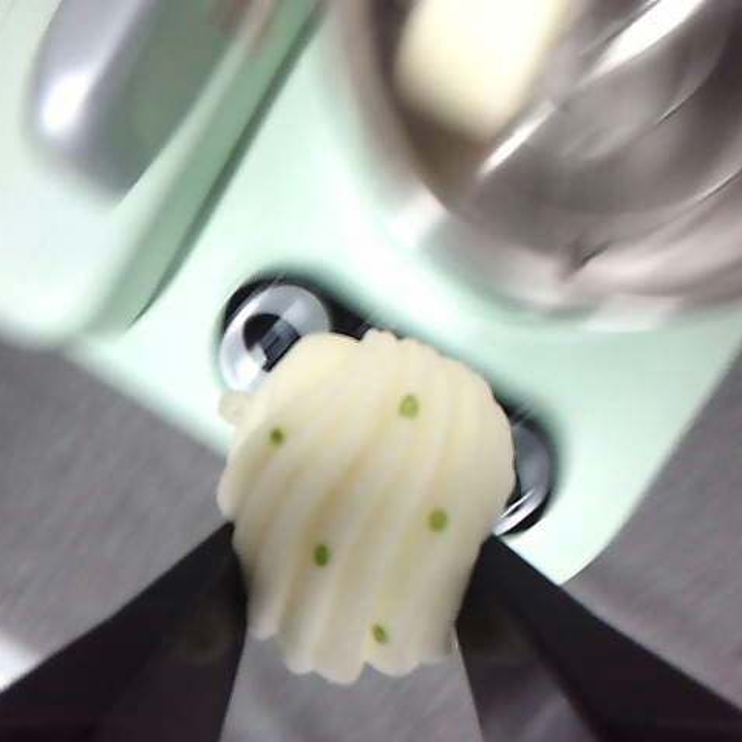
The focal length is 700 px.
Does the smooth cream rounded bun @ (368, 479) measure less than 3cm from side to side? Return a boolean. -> false
